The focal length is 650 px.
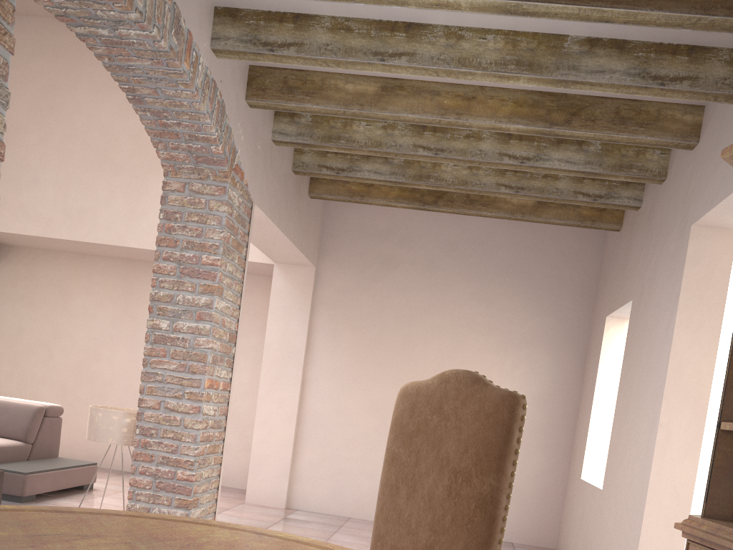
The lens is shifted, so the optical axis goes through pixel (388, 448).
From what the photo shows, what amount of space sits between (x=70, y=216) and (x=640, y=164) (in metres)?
5.10

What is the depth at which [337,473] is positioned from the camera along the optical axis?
6063 millimetres

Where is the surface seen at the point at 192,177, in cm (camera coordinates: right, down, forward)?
(-112, -154, 369)

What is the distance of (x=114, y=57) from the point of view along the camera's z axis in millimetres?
2936

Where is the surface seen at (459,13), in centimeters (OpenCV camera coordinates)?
(32, -198, 296)

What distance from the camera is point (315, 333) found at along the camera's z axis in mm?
6014

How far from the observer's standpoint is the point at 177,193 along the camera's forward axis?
371cm

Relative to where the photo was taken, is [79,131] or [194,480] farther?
[79,131]

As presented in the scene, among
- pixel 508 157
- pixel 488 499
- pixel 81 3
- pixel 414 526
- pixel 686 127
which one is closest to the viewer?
pixel 488 499

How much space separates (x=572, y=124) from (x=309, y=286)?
2.95 m

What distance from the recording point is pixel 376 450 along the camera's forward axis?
601 cm

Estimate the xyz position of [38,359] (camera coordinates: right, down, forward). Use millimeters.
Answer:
(-3790, -966, 7023)

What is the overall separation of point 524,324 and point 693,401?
2.55 metres

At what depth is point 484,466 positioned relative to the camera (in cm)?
186

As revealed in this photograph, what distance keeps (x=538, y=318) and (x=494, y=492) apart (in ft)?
14.0

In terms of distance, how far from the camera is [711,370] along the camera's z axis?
3437 millimetres

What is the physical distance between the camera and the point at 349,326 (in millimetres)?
5980

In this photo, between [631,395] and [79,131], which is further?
[79,131]

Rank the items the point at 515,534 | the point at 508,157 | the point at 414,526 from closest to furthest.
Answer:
the point at 414,526
the point at 508,157
the point at 515,534

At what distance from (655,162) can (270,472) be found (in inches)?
156

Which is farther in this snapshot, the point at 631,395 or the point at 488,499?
the point at 631,395

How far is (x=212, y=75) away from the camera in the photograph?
10.7ft

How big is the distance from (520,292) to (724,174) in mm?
2794
